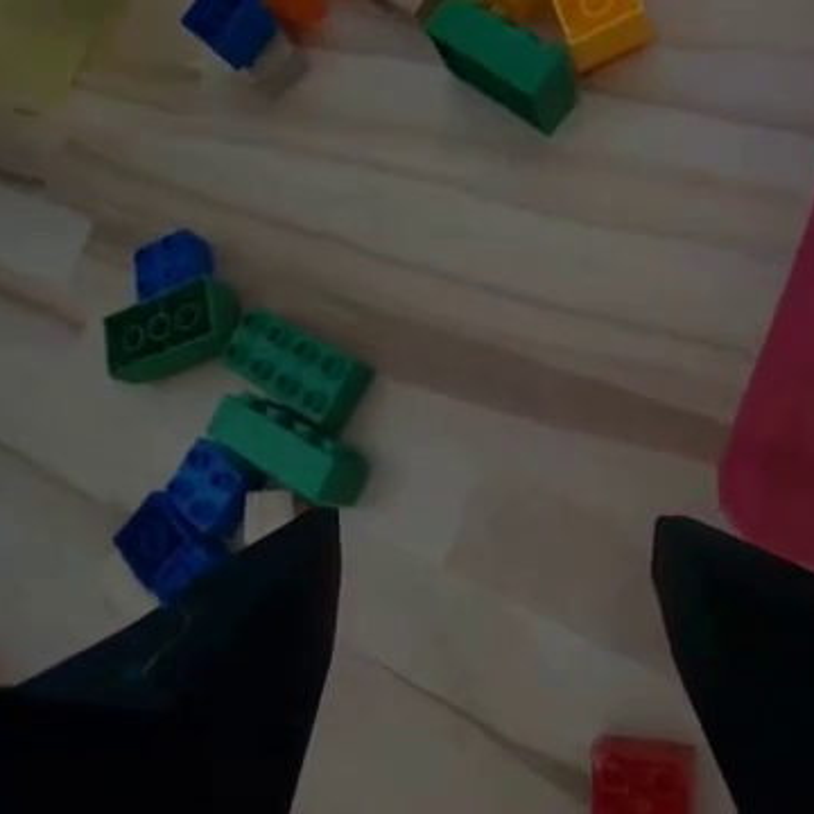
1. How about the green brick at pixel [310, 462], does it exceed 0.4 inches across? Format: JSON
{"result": true}
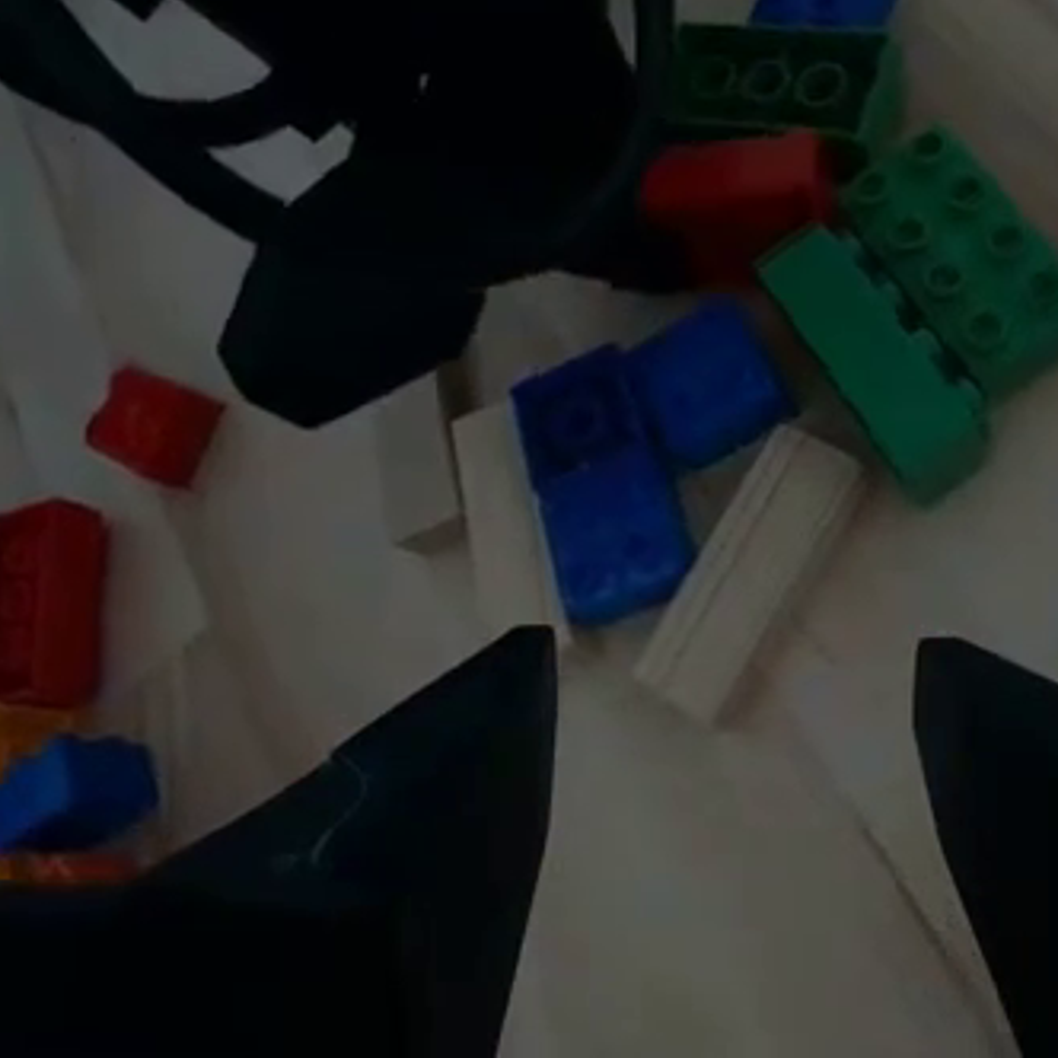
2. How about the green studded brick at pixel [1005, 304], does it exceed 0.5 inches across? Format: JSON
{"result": true}
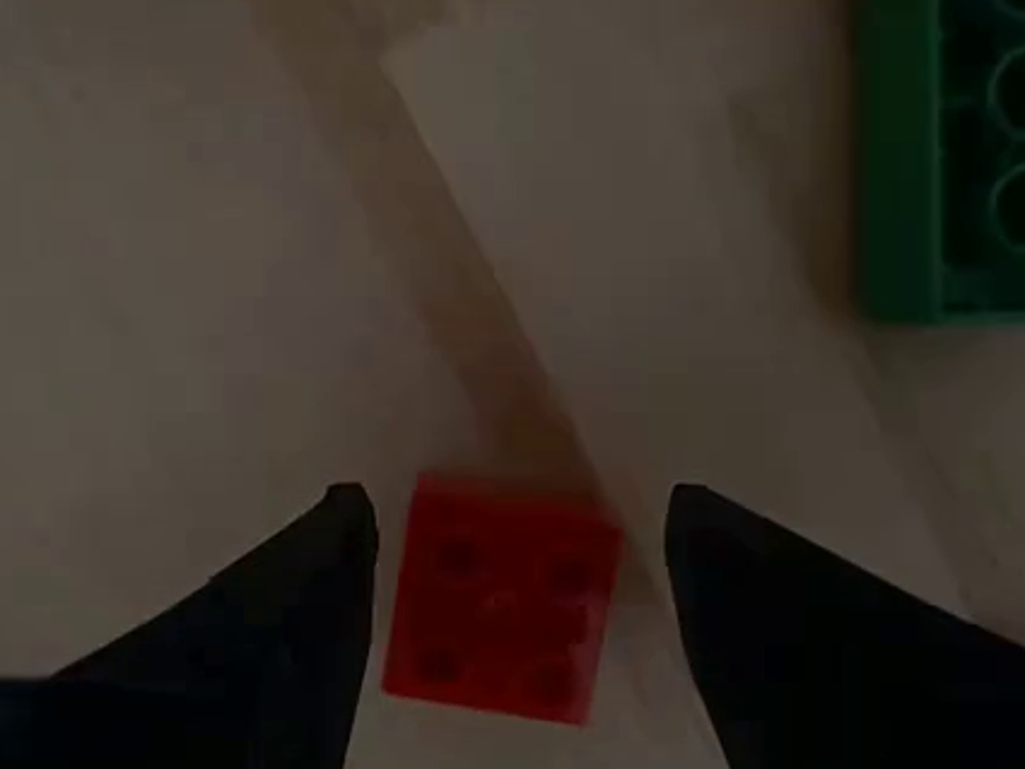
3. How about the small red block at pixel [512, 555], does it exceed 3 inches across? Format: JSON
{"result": false}
